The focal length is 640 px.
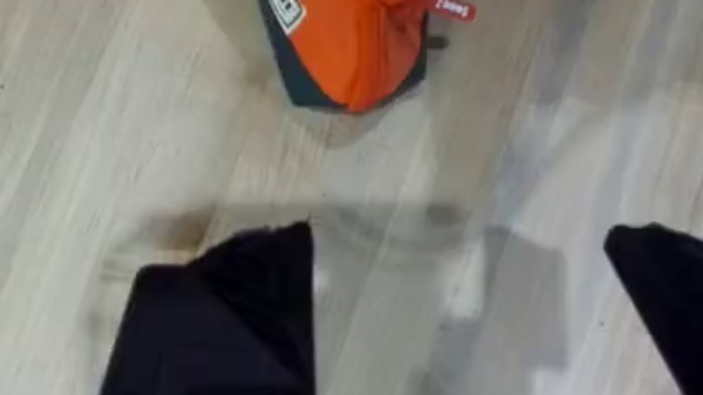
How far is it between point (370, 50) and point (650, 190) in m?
0.186

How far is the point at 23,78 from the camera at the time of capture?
351mm

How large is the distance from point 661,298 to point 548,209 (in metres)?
0.190

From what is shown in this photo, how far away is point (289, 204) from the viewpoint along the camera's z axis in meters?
0.354

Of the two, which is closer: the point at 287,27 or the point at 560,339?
the point at 287,27

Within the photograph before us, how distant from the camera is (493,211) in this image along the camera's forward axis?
1.190ft

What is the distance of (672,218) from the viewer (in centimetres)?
37.0

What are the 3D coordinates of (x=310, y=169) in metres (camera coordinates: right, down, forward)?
(-0.023, -0.016, 0.358)

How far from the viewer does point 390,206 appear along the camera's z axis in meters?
0.359

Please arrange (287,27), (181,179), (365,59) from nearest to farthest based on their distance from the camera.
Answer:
(365,59), (287,27), (181,179)

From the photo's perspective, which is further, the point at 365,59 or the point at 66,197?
the point at 66,197

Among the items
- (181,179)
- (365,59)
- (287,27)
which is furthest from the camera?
(181,179)

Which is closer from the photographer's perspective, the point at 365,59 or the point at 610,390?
the point at 365,59

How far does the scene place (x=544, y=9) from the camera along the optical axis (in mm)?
379

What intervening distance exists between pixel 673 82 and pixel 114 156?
32.0cm

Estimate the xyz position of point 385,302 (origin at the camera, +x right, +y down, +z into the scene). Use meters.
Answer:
(0.018, 0.057, 0.353)

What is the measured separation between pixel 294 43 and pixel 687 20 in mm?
231

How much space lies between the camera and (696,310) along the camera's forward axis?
0.169 meters

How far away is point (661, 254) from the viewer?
0.594 feet

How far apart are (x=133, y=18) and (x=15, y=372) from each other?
0.669ft

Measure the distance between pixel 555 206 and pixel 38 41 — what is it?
30.4cm

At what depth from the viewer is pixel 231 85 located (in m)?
0.360

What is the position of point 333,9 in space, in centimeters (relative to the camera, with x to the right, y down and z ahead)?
(-0.8, -8.6, 29.3)
